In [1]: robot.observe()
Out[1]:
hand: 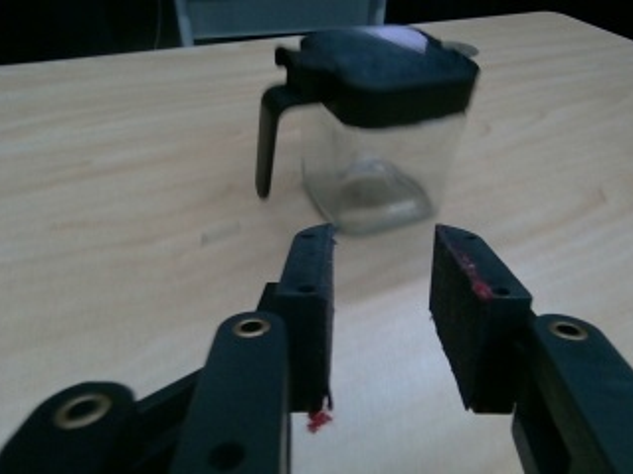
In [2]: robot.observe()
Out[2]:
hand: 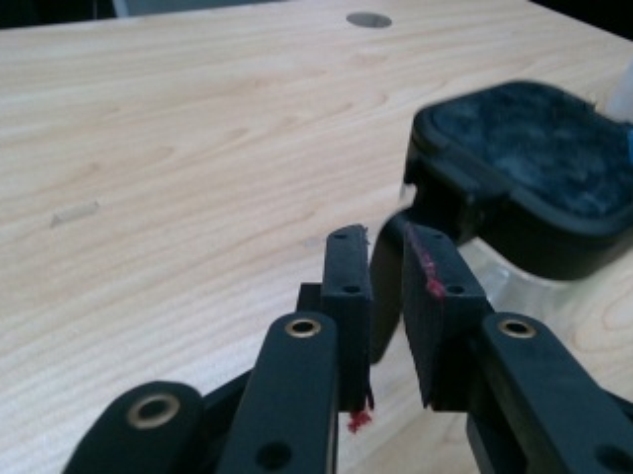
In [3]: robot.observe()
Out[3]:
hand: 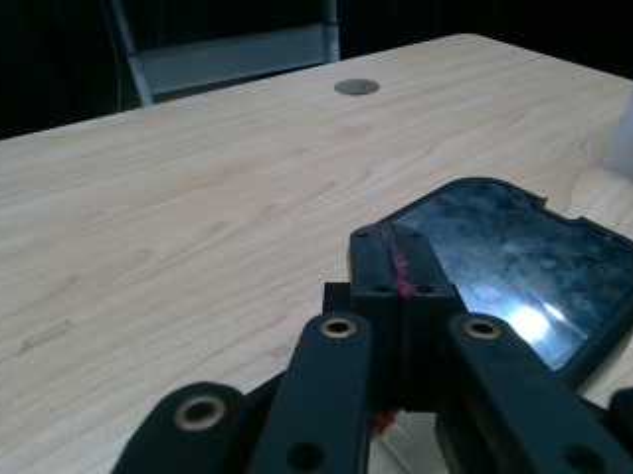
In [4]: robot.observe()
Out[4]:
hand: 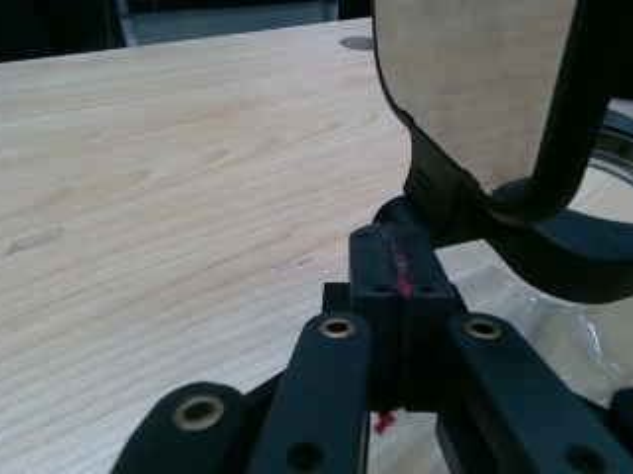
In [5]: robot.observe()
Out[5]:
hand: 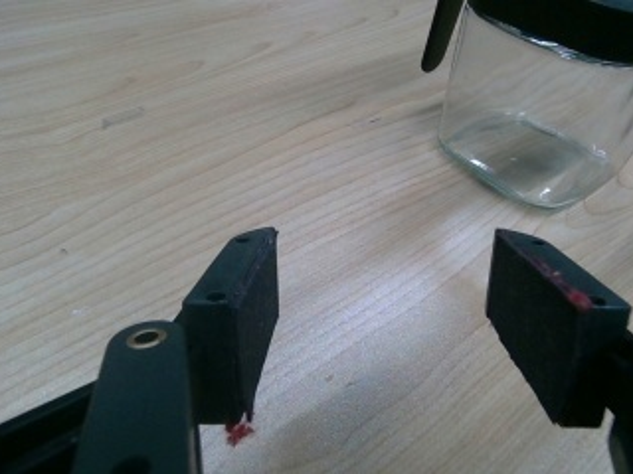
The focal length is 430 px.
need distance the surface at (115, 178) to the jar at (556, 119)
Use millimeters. 183 millimeters.
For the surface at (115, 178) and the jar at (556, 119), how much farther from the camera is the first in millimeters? 41 millimeters.
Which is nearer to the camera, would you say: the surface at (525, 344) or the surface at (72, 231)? The surface at (525, 344).
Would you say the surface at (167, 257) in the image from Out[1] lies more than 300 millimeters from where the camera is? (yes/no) No.
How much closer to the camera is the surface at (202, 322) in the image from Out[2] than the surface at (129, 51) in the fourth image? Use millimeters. 235 millimeters.
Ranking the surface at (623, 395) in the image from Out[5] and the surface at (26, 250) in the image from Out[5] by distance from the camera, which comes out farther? The surface at (26, 250) in the image from Out[5].
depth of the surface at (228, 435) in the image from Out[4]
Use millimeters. 53 millimeters.
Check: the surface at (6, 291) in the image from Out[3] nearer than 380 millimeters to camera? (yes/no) Yes.
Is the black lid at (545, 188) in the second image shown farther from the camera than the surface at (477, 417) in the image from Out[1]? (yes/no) No.
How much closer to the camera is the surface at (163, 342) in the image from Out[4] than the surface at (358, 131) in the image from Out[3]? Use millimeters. 212 millimeters.
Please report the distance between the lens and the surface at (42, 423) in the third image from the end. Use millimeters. 188 millimeters.
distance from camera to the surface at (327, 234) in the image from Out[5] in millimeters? 170 millimeters.
